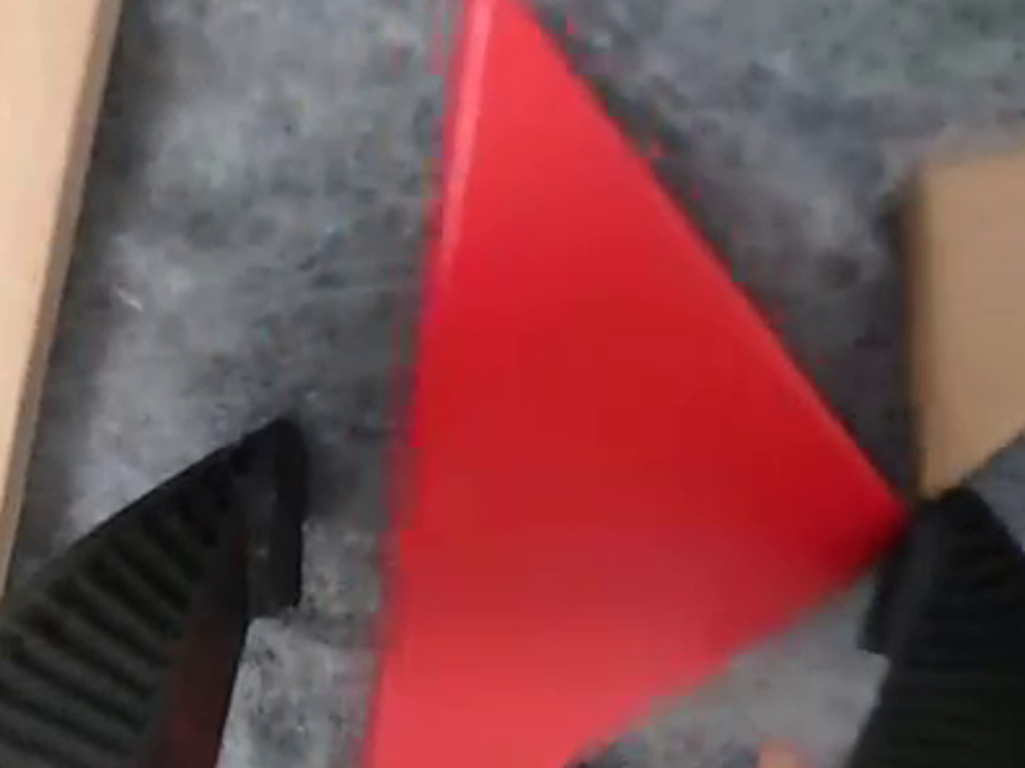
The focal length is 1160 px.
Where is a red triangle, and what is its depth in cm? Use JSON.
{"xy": [568, 309], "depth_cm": 10.1}
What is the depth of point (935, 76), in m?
0.100
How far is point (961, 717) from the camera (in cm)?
8.6
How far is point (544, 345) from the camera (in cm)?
10.2
